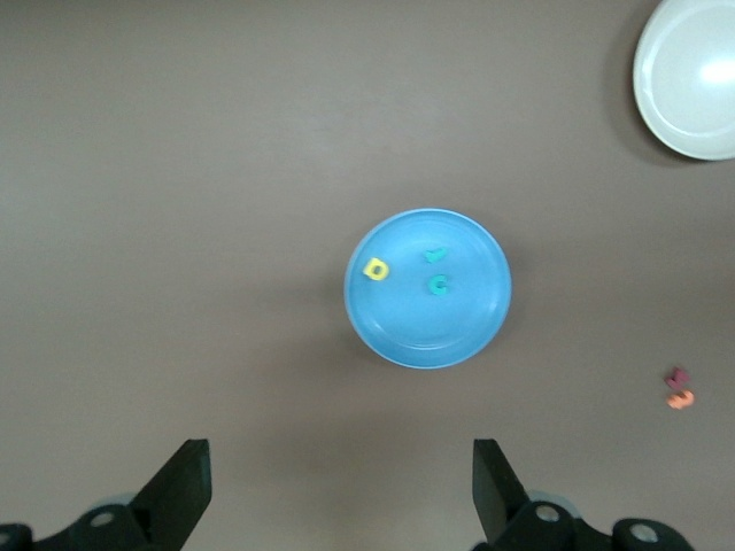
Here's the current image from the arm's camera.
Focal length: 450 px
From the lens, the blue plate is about 548 mm away.
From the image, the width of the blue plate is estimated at 198 mm.
